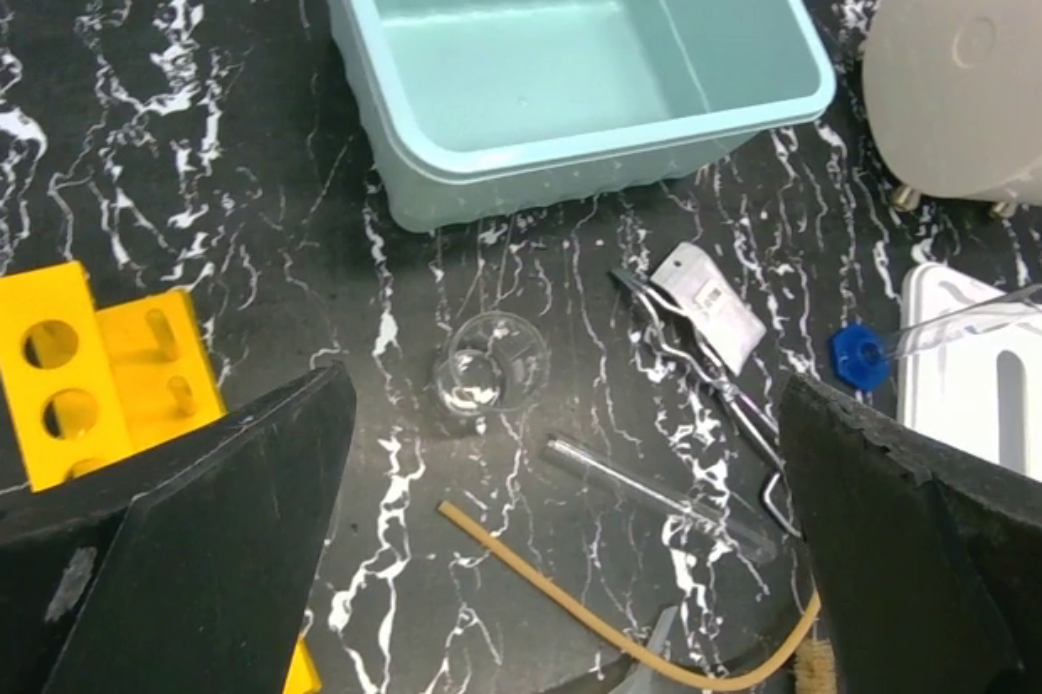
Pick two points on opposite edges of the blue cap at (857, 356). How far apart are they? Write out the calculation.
Physical size ≈ 5.4 cm
Opposite edges: (848, 327), (869, 391)
Apparent size = √((869 − 848)² + (391 − 327)²) = 67 px
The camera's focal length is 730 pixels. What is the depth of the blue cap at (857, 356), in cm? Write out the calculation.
Distance from the camera = focal length × physical size ÷ apparent size = 730 × 5.4 ÷ 67 = 58.8 cm
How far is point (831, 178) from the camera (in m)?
0.643
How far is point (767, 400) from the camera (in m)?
0.549
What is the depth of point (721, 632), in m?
0.482
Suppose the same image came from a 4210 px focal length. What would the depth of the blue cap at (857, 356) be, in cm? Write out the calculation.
Distance from the camera = focal length × physical size ÷ apparent size = 4210 × 5.4 ÷ 67 = 339.3 cm
